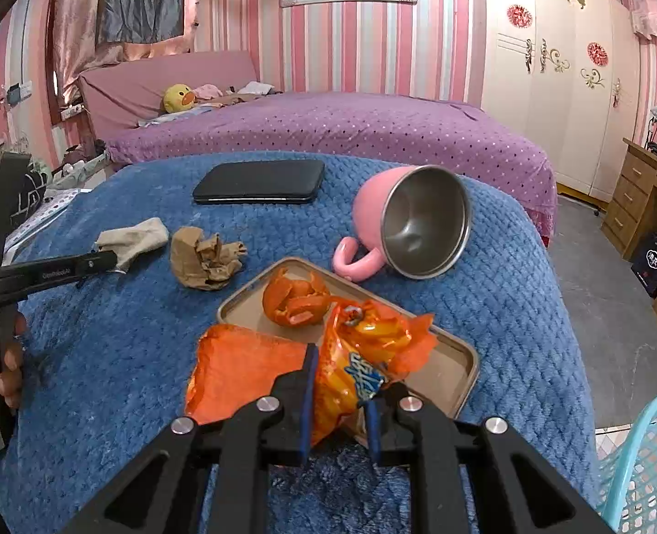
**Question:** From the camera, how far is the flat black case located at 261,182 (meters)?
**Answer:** Depth: 0.306 meters.

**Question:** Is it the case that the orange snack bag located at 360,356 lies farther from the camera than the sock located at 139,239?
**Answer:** Nope

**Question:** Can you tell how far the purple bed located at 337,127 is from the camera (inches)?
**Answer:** Approximately 33.3 inches.

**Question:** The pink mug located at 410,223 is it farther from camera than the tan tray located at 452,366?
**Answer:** Yep

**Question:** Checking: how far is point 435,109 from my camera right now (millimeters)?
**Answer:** Roughly 1233 millimeters from the viewpoint.

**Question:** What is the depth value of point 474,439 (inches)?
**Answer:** Somewhere near 2.5 inches.

